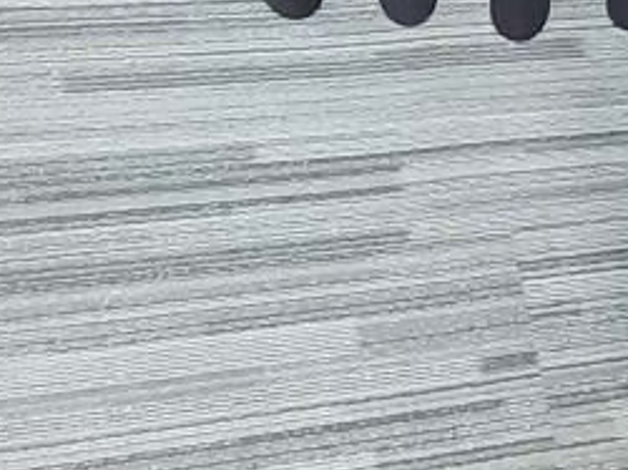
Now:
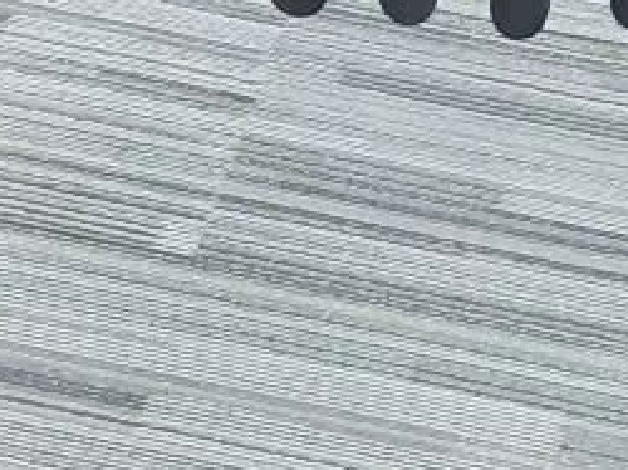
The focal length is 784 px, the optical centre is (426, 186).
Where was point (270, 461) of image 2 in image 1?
[79, 449]
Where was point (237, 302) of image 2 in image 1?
[7, 319]
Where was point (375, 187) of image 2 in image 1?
[126, 176]
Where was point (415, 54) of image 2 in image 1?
[133, 49]
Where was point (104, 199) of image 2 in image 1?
out of view
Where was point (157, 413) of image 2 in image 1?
out of view
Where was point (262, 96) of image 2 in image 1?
out of view
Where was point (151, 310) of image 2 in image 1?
out of view
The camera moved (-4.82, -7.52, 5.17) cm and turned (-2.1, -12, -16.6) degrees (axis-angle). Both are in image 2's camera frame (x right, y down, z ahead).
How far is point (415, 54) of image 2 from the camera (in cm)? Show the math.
Match in image 1: (133, 49)
Lens distortion: small
Corrected for the turn = (133, 49) rotated by (2.1, 12, 16.6) degrees = (357, -25)
Parallax in y = -25 - 54 = -79 px
Pixels from centre = -25 - 186 = -211 px
Depth = (focal length * move down - pixels from centre * move ahead) / parallax = (784 * (-7.52) - (-211) * 5.17) / (-79) = (-5895.68 - (-1090.87)) / (-79) = -4804.81 / (-79) = 60.8 cm
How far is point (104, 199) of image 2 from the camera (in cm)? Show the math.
Match in image 1: out of view, so can't triangulate
Estimated depth ≈ 53.8 cm
